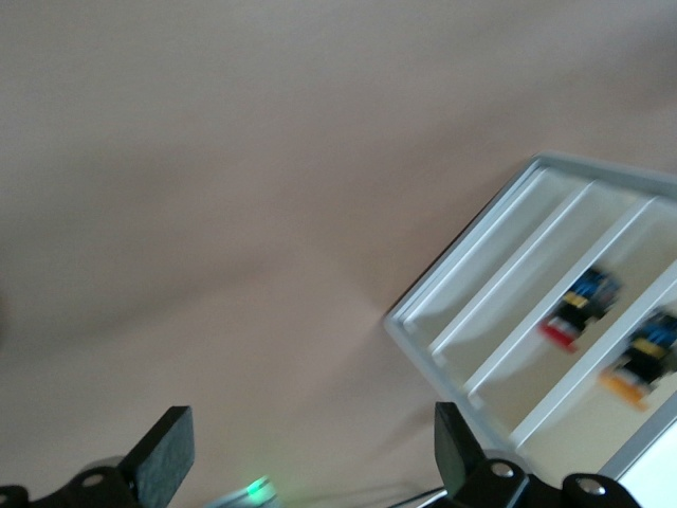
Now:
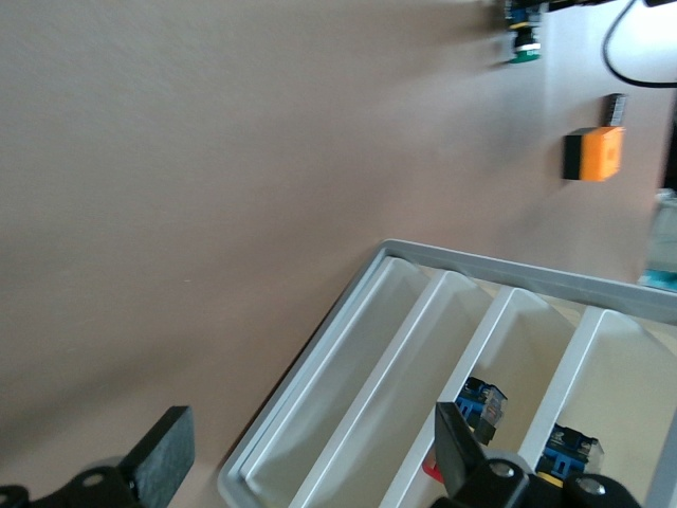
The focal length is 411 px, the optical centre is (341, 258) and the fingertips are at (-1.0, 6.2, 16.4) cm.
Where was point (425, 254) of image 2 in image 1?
[575, 164]
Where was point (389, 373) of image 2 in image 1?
[526, 257]
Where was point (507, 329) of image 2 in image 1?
[641, 231]
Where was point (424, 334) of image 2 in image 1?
[562, 232]
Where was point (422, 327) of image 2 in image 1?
[561, 225]
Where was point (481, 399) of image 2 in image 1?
[596, 284]
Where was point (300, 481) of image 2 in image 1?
[443, 330]
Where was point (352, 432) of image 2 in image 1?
[490, 297]
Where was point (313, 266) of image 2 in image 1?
[473, 170]
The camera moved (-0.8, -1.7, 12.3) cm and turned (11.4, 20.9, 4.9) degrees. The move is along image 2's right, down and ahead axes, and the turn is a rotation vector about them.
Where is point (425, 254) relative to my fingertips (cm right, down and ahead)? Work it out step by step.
Same point in image 1: (575, 164)
Lens distortion: small, but the shift is too small to rely on once the turn is undone
Estimated depth ≈ 39.8 cm
Right of the camera = (x − centre x) × depth ÷ focal length = (425 − 341) × 39.8 ÷ 411 = 8.1 cm
Down from the camera = (y − centre y) × depth ÷ focal length = (254 − 258) × 39.8 ÷ 411 = -0.4 cm
From the fingertips = (right, down, depth) − fingertips = (8.1, -0.4, 39.8) − (-1.0, 6.2, 16.4) = (9.1, -6.6, 23.4) cm
Is that point where the fingertips would close? no
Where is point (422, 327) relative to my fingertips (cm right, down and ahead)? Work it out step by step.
Same point in image 1: (561, 225)
Lens distortion: small
Corrected for the turn = (561, 225) rotated by (-11.4, -20.9, -4.9) degrees = (393, 296)
Disparity in y = 296 − 327 = -31 px
Pixels from centre = 296 − 258 = 38 px
Depth = (focal length × move down − pixels from centre × move ahead) ÷ disparity = (411 × (-1.7) − 38 × 12.3) ÷ (-31) = (-698.7 − 467.4) ÷ (-31) = -1166.1 ÷ (-31) = 37.6 cm
Right of the camera = (x − centre x) × depth ÷ focal length = (422 − 341) × 37.6 ÷ 411 = 7.4 cm
Down from the camera = (y − centre y) × depth ÷ focal length = (327 − 258) × 37.6 ÷ 411 = 6.3 cm
From the fingertips = (right, down, depth) − fingertips = (7.4, 6.3, 37.6) − (-1.0, 6.2, 16.4) = (8.4, 0.1, 21.2) cm
Is that point where the fingertips would close? no
